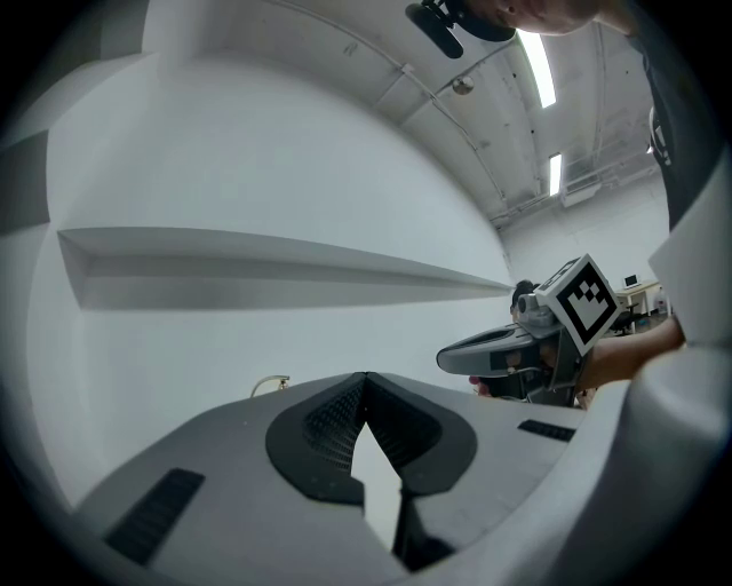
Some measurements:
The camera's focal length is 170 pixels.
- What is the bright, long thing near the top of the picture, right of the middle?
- It is a ceiling light that is switched on.
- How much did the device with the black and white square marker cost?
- The photo doesn't show what it cost, so I can't tell.
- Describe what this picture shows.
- A wide fisheye view from a gripper shows its grey and black jaws in front, white walls and a lit ceiling, and a person on the right near another handheld gripper with a black and white marker on it.
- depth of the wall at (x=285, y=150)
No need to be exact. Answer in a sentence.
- From the look of it, the wall at (x=285, y=150) is 0.5 m from the camera.
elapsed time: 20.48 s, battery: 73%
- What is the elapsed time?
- 20.48 s
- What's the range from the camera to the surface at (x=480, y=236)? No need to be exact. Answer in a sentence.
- Relative to the camera, the surface at (x=480, y=236) sits at a depth of 1.8 m.
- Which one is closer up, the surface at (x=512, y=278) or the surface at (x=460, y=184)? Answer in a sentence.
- For the surface at (x=512, y=278) versus the surface at (x=460, y=184), closer to the camera is the surface at (x=460, y=184).
